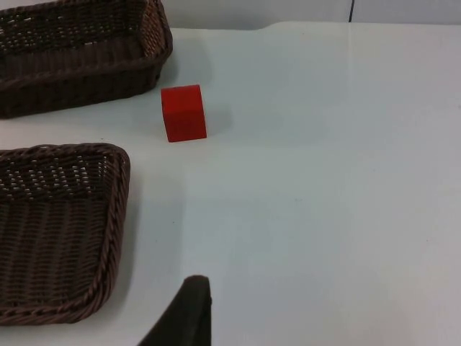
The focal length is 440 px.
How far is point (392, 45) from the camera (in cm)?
67.1
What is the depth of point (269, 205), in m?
0.49
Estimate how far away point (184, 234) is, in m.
0.47
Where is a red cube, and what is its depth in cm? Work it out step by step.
Location: (181, 101)
Edges: (180, 86), (186, 140)
Size in the image = sqrt((186 - 180)**2 + (140 - 86)**2) = 54 px
Real size ~ 6.7 cm
Depth = focal length * real size / size in the image = 440 * 6.7 / 54 = 54.6 cm
